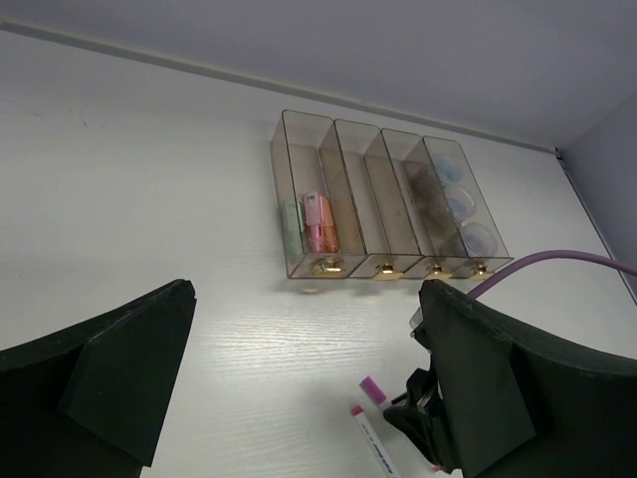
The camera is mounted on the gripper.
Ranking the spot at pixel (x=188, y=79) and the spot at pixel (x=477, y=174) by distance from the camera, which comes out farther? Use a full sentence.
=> Of the spot at pixel (x=188, y=79) and the spot at pixel (x=477, y=174), the more distant from the viewpoint is the spot at pixel (x=477, y=174).
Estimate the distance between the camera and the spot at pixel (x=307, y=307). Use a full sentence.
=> The camera is separated from the spot at pixel (x=307, y=307) by 45.5 cm.
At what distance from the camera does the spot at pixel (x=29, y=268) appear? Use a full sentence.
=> The spot at pixel (x=29, y=268) appears at a camera distance of 36.2 cm.
